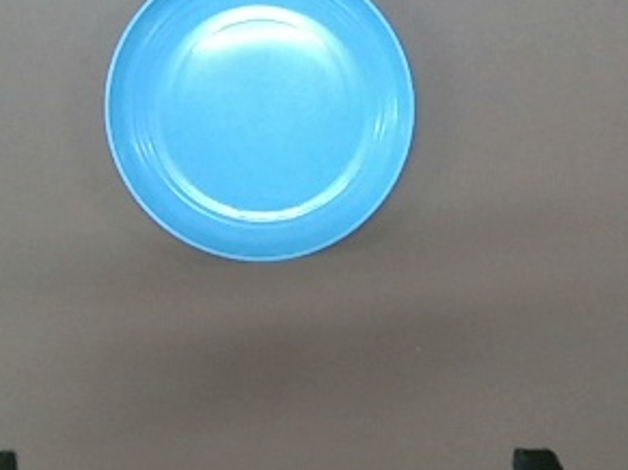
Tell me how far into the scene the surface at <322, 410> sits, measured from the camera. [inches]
Roughly 23.6 inches.
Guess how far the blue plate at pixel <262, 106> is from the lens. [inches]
That's 21.6 inches.
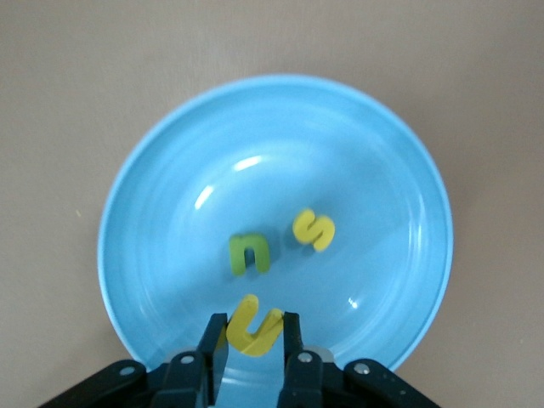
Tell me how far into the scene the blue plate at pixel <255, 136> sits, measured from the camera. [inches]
Roughly 7.3 inches.
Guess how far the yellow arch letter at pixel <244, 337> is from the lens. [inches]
That's 5.6 inches.
